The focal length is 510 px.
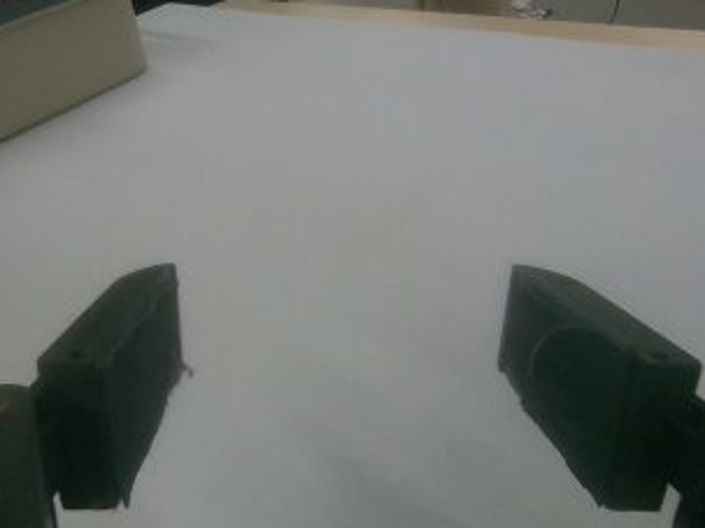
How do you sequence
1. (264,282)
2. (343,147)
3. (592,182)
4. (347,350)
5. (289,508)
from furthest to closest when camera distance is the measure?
(343,147) > (592,182) > (264,282) > (347,350) > (289,508)

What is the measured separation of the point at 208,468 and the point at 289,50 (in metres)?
0.374

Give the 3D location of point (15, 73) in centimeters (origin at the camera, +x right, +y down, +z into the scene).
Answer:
(-24.8, -14.1, 34.5)

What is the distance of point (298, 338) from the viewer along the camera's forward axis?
19.4 centimetres

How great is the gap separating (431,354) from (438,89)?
0.220 m

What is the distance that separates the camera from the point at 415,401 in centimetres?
17.0

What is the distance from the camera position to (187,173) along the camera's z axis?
0.294m

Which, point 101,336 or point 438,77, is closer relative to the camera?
point 101,336

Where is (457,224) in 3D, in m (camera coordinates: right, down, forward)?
(0.047, -0.018, 0.237)

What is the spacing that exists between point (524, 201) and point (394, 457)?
0.143 meters

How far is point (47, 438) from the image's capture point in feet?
0.210

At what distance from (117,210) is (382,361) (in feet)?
0.590

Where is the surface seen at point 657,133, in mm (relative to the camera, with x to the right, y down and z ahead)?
(156, -67, 278)

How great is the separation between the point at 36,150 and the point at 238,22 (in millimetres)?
265

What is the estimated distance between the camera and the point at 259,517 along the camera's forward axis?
145mm

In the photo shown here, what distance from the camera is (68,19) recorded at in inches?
14.20

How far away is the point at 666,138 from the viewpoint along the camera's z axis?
0.901ft

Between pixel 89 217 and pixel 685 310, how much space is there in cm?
27.8

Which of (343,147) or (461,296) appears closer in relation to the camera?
(461,296)

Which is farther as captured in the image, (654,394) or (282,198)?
(282,198)

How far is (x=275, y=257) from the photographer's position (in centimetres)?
23.1

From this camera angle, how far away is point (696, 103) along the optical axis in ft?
0.978

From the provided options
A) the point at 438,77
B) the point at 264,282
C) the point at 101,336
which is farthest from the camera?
the point at 438,77
